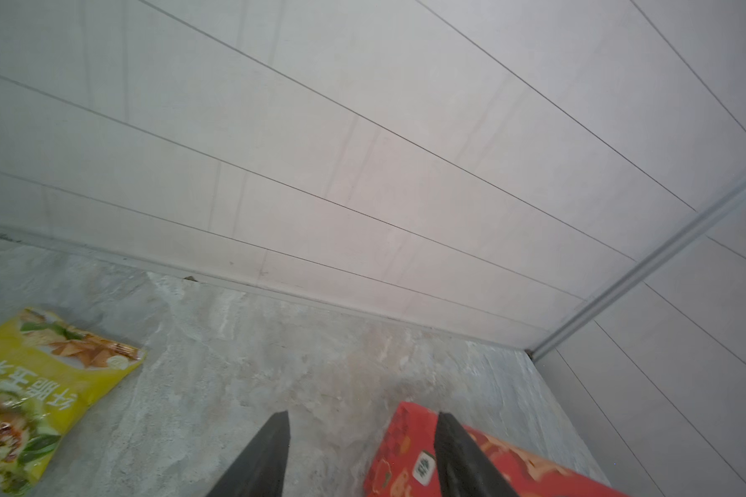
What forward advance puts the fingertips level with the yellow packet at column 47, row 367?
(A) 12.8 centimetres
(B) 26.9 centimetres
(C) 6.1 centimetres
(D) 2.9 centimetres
A
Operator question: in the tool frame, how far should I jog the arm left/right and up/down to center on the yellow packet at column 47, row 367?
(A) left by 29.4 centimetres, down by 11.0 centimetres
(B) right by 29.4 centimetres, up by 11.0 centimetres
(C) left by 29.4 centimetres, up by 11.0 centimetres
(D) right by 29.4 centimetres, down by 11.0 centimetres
A
